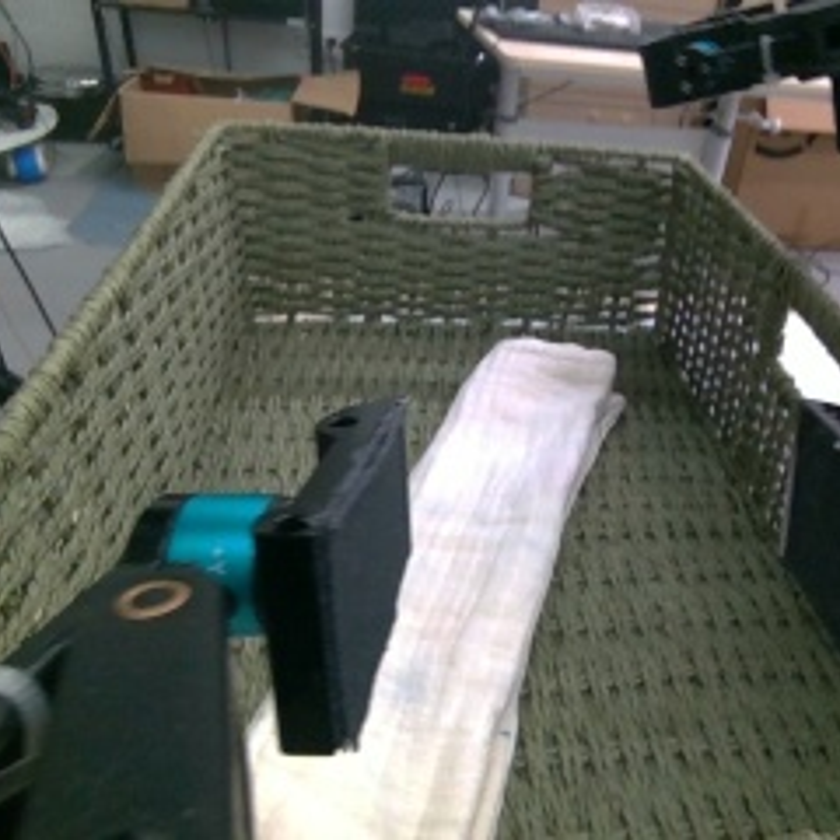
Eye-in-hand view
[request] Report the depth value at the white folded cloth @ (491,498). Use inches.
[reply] 12.6 inches
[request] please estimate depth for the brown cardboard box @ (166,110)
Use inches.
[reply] 89.4 inches
